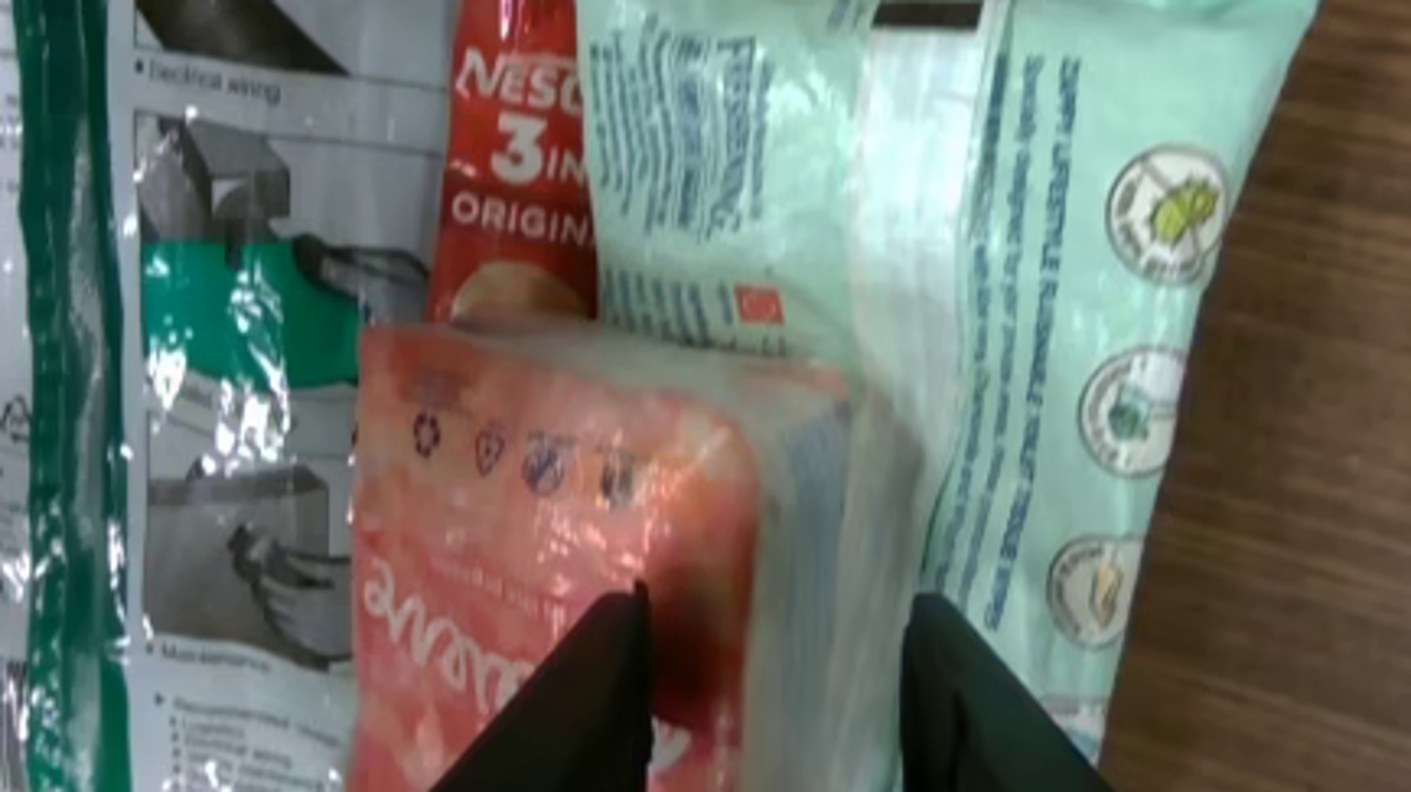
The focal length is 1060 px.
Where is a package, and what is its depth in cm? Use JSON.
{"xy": [927, 115], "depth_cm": 10.2}
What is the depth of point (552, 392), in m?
0.103
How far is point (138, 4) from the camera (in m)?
0.150
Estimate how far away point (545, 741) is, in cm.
6.6
